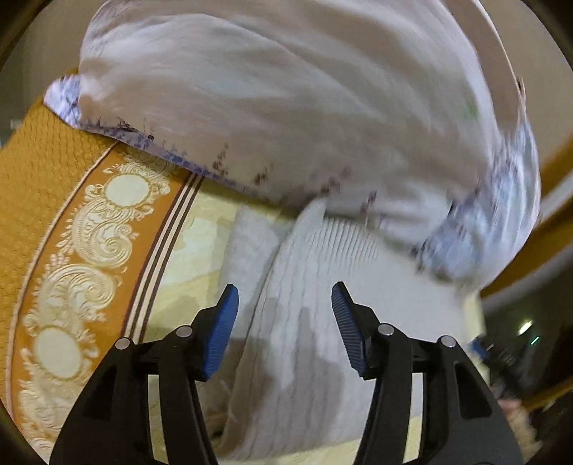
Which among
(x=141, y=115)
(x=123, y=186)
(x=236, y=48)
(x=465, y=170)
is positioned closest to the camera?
(x=236, y=48)

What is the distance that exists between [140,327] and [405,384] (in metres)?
0.14

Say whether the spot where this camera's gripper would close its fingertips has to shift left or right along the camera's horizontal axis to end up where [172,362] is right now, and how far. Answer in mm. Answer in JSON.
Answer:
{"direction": "left", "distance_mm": 35}

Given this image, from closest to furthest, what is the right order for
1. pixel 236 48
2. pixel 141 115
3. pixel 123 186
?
1. pixel 236 48
2. pixel 141 115
3. pixel 123 186

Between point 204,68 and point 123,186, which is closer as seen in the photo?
point 204,68

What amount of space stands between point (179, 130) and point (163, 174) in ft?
0.18

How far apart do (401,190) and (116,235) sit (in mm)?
260

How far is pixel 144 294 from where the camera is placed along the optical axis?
122 millimetres

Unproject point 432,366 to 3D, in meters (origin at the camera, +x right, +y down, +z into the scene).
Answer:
(0.052, 0.046, 0.054)

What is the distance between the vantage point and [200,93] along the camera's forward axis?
111 millimetres

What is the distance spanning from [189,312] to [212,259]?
1.80 inches

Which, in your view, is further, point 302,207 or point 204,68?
point 302,207

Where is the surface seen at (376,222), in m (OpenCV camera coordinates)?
(0.101, -0.013, 0.230)

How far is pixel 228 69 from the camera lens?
100mm

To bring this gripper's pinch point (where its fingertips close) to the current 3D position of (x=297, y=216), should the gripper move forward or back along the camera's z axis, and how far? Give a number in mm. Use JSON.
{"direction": "forward", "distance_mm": 96}

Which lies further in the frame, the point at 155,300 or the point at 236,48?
the point at 155,300

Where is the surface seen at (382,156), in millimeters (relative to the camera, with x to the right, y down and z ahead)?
(78, -63, 158)

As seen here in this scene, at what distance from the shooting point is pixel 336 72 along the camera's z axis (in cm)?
10.0

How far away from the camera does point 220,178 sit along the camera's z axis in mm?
192

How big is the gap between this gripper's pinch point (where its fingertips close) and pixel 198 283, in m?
0.06

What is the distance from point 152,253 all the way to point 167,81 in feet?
0.39

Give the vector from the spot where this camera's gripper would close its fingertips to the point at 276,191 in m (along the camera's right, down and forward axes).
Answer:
(-0.008, -0.073, 0.068)

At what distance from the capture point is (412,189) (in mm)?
204

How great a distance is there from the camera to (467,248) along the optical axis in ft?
0.91

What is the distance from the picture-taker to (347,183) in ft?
0.62

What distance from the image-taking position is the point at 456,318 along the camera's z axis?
1.115ft

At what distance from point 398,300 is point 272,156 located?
227 mm
